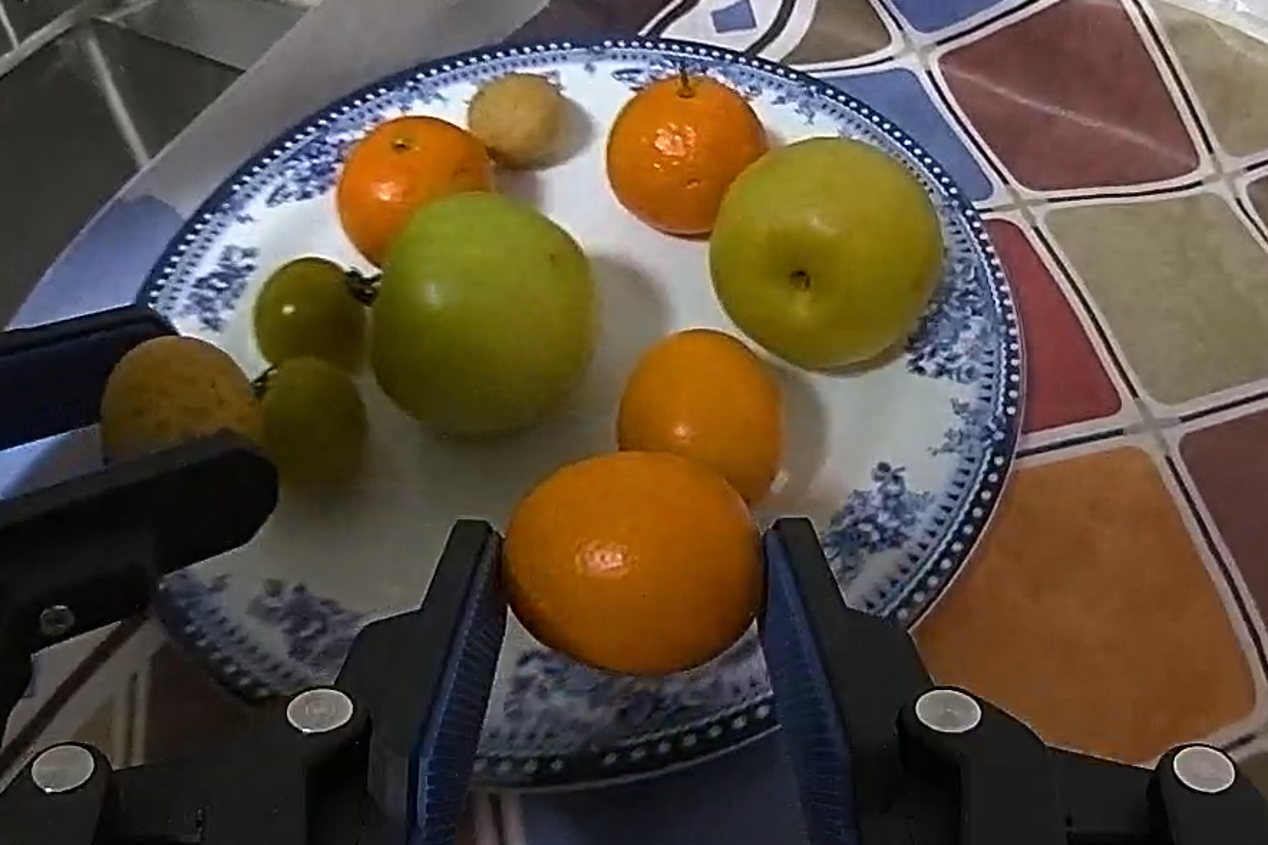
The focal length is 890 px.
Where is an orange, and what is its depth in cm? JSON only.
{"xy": [630, 551], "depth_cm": 10.8}
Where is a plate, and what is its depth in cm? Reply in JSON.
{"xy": [901, 448], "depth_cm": 17.2}
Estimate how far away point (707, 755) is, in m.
0.13
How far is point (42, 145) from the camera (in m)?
0.35
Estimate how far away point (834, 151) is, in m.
0.18
